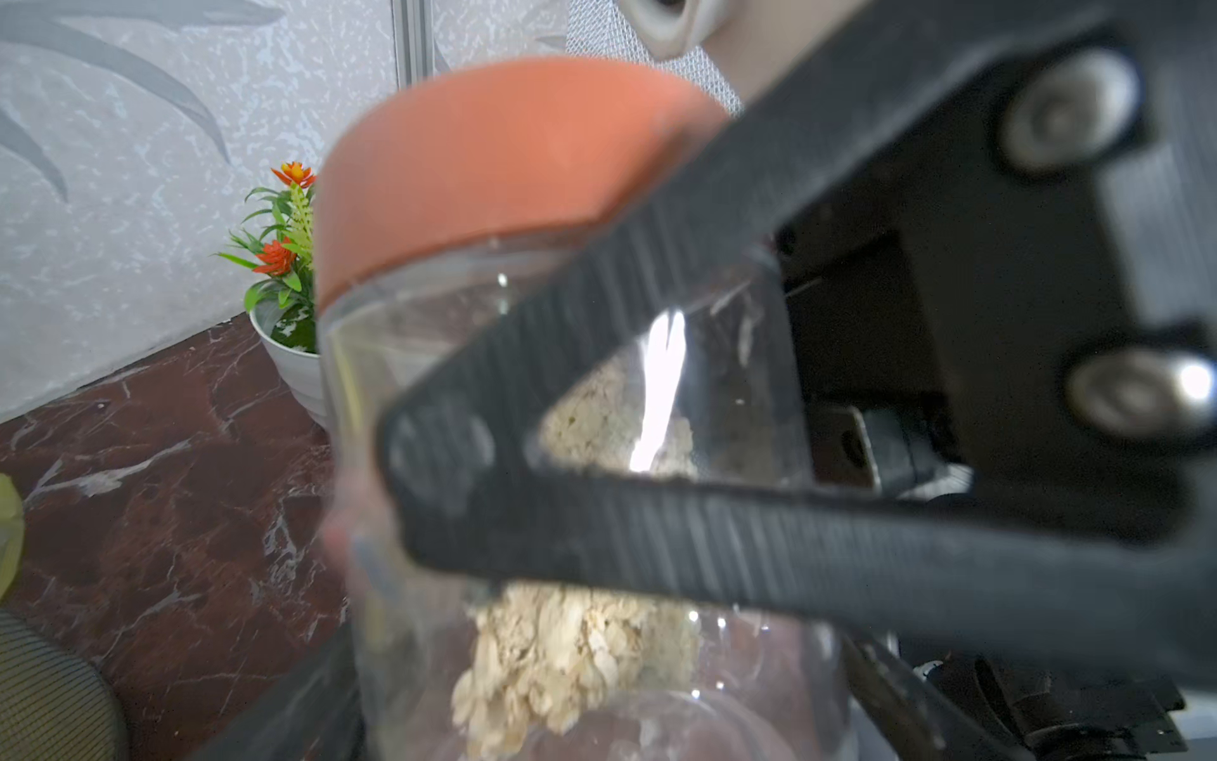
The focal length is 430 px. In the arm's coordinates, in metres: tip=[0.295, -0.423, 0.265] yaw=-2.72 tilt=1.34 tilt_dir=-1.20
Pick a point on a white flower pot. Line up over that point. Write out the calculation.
White flower pot: at (298, 366)
Where the gripper would land: (606, 619)
Offset right in the image: about -0.199 m
Offset up in the image: about 0.204 m
Image right, in the arm's axes = (cos(yaw), sin(yaw)) = (cos(-2.72), sin(-2.72)) = (-0.912, -0.409)
Image up, in the arm's axes = (-sin(yaw), cos(yaw)) = (0.409, -0.912)
Move = offset right * image right + offset up * image up = -0.199 * (-0.912, -0.409) + 0.204 * (0.409, -0.912) = (0.265, -0.105) m
Goal = tip + move = (0.295, -0.423) + (0.265, -0.105) = (0.560, -0.528) m
Length of the move = sqrt(0.265^2 + (-0.105)^2) = 0.285 m
Lined up before moving (within 0.02 m)? 0.285 >= 0.02, so no
